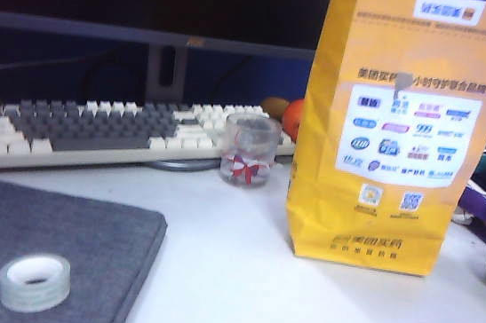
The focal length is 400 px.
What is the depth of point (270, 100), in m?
0.749
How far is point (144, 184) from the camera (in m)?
0.526
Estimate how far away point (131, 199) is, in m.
0.487
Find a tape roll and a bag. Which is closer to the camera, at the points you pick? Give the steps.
Tape roll: pixel (33, 280), depth: about 29.8 cm
Bag: pixel (414, 70), depth: about 33.9 cm
Compare the depths: 29.8 < 33.9
Closer to the camera: tape roll
